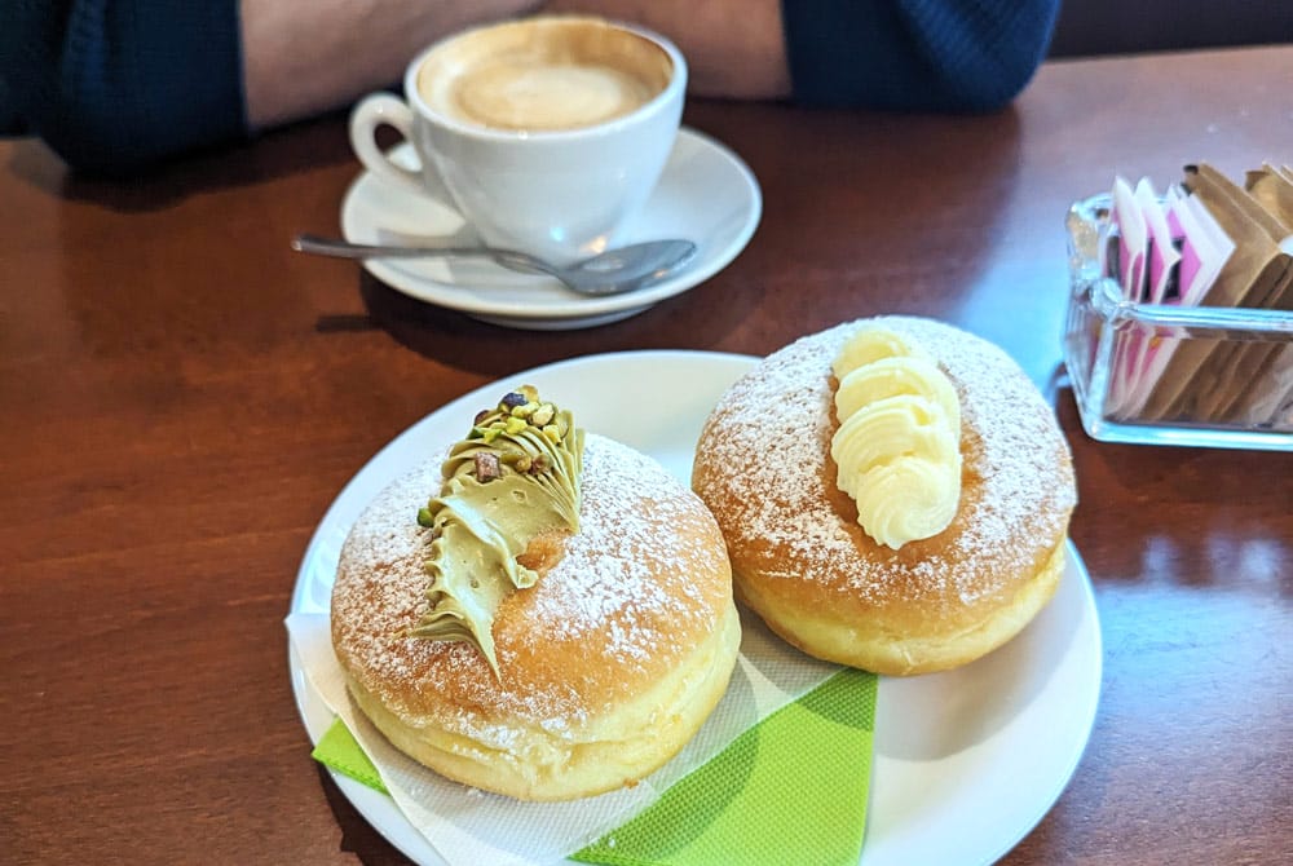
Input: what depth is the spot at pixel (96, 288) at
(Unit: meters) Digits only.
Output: 0.533
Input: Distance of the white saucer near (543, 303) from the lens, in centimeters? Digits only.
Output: 49.4
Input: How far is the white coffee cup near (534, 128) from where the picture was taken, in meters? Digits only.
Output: 0.505
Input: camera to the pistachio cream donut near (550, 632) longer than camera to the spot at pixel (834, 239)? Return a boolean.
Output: false
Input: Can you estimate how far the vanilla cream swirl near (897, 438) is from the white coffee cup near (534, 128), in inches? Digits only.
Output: 7.7
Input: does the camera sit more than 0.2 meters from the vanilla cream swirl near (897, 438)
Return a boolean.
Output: true
